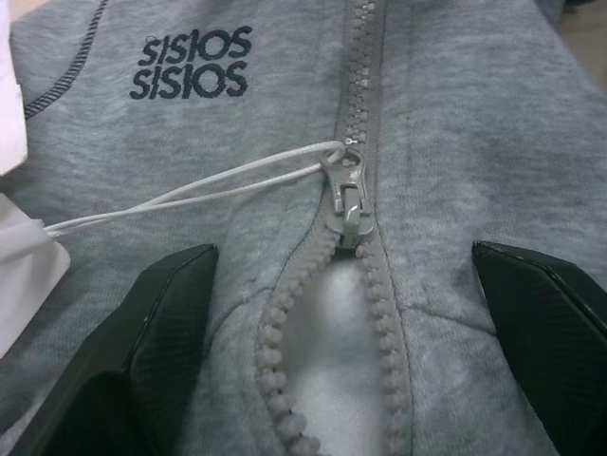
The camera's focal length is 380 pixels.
Estimate the distance from the camera to the chest logo at x=194, y=63. Answer in cm. 13.3 centimeters
Estimate the camera's range to the spot at pixel x=58, y=152. Answer in cm. 12.4 centimeters
Let me know how far beyond the spot at pixel x=282, y=188 the spot at pixel x=144, y=98 sits along the viewing direction. Answer in cm. 3.0 centimeters
What is the direct line distance between the spot at pixel x=366, y=346 and the chest logo at x=194, y=63, in cm? 11.2 centimeters
Quick one: depth of the spot at pixel x=551, y=133, in cm? 10.5 centimeters
Is the spot at pixel x=366, y=346 located more distant from the camera compared to the spot at pixel x=127, y=142? no
How far into the scene is the spot at pixel x=454, y=321, counting from the camera, in cm? 8.3 centimeters
Compute the norm of the vector from the spot at pixel x=127, y=142 to the spot at pixel x=282, y=188. Answer in cm. 6.0 centimeters
